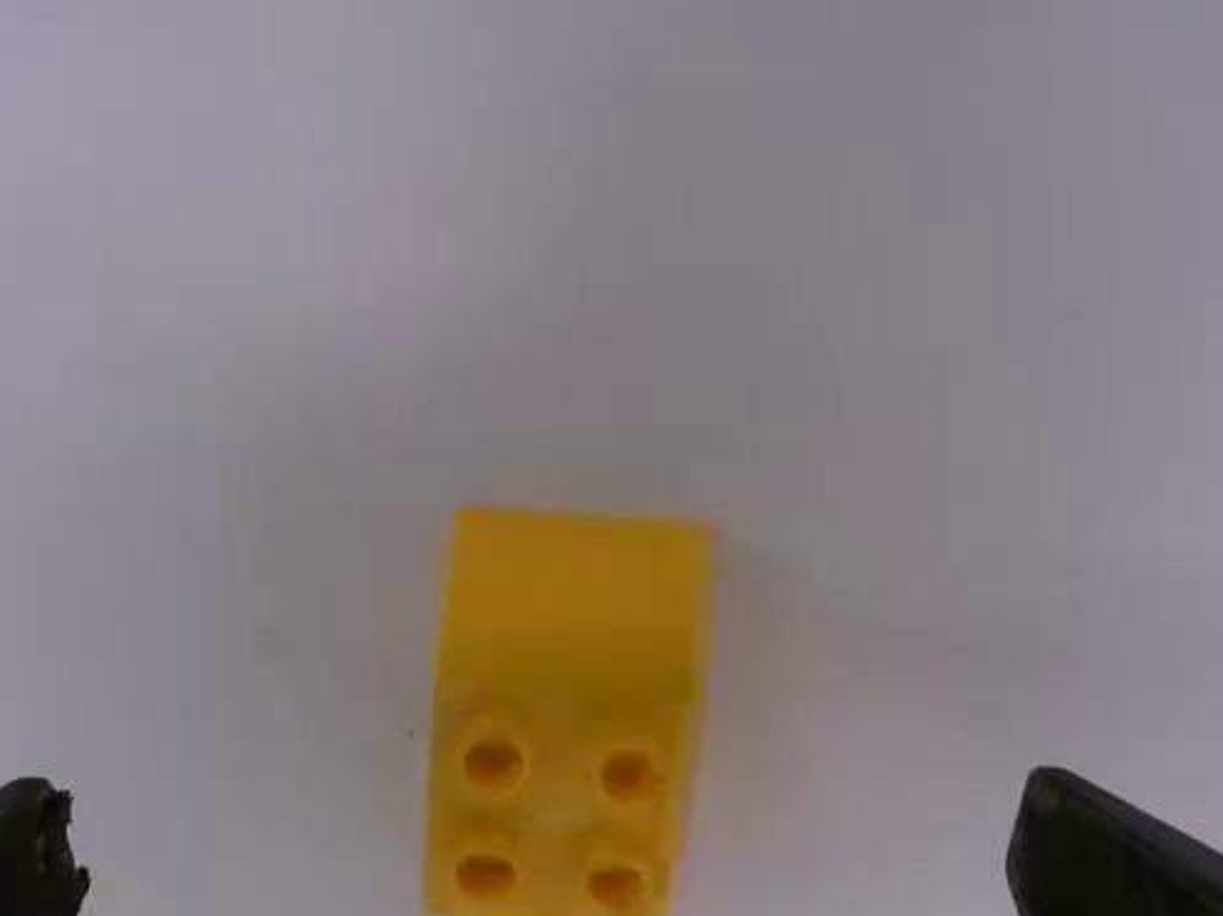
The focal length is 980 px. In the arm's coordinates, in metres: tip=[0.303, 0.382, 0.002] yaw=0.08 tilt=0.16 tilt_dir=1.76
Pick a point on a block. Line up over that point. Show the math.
Block: at (573, 637)
Spot straight below the gripper: (544, 746)
Offset right in the image ≈ 0.003 m
Offset up in the image ≈ 0.012 m
Image right, in the arm's axes = (cos(yaw), sin(yaw)) = (cos(0.08), sin(0.08)) = (0.997, 0.080)
Image up, in the arm's axes = (-sin(yaw), cos(yaw)) = (-0.080, 0.997)
Move = offset right × image right + offset up × image up = 0.003 × (0.997, 0.080) + 0.012 × (-0.080, 0.997) = (0.002, 0.012) m
Goal = tip + move = (0.303, 0.382) + (0.002, 0.012) = (0.305, 0.394) m
Length of the move = √(0.002² + 0.012²) = 0.012 m
Already lined up (within 0.02 m)? 0.012 < 0.02, so yes
